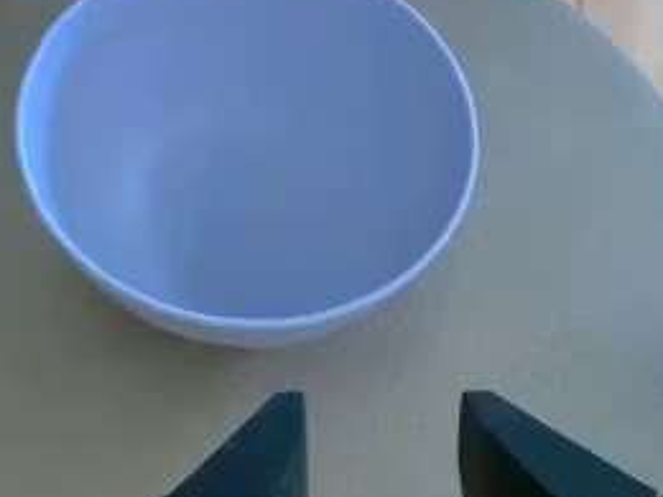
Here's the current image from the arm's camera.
Query: What distance is point (524, 251) from the camera at?
[1] 0.35 m
[2] 0.17 m
Result: 1
Query: how far away is point (322, 429) from the camera in this shot
[1] 0.18 m
[2] 0.30 m
[3] 0.11 m
Result: 2
Query: Is point (391, 396) less than 0.8 m away from where the picture was taken?
[1] Yes
[2] No
Result: 1
